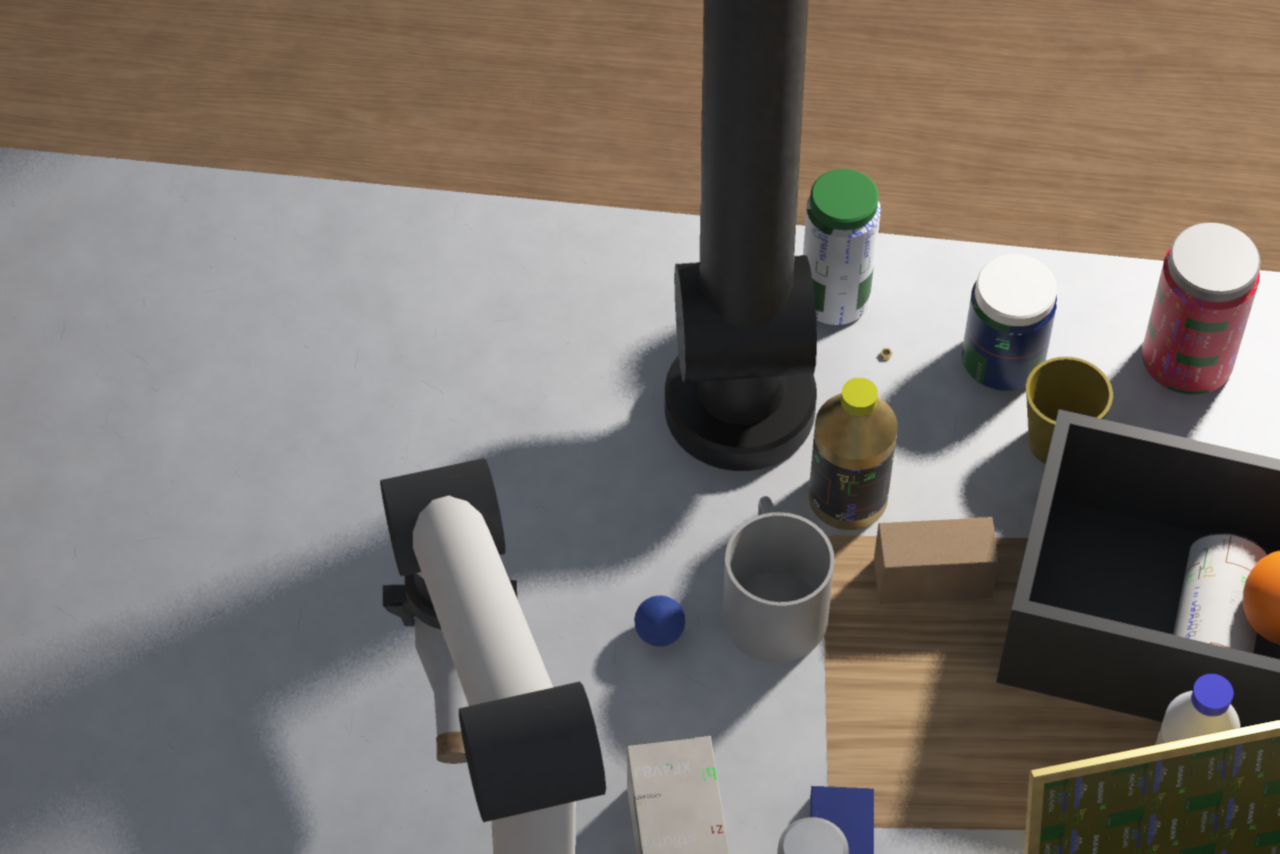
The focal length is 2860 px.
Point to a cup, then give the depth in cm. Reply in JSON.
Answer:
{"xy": [1063, 392], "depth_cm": 249.1}

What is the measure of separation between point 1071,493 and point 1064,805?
39.6 cm

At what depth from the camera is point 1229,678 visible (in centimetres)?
226.8

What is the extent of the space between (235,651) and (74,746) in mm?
153

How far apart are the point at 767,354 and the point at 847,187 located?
190 millimetres

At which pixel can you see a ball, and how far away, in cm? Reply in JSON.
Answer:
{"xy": [659, 620], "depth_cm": 235.9}

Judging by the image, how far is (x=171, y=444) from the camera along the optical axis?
2.50 metres

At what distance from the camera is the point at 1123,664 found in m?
2.29

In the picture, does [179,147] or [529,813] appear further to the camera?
[179,147]

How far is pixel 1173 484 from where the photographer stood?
240.4cm

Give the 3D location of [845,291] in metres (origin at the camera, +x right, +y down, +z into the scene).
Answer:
(0.182, -0.120, 2.529)

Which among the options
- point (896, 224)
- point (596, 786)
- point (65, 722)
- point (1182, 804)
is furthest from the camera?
point (896, 224)

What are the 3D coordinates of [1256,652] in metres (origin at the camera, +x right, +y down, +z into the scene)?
(0.515, 0.188, 2.385)

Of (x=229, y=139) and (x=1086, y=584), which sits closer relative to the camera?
(x=1086, y=584)

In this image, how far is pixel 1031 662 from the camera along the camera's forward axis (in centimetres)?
233.1

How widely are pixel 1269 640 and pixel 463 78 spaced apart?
68.64 inches

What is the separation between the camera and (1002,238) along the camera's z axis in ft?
11.86

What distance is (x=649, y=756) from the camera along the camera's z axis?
7.381 feet

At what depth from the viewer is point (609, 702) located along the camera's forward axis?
236.2cm
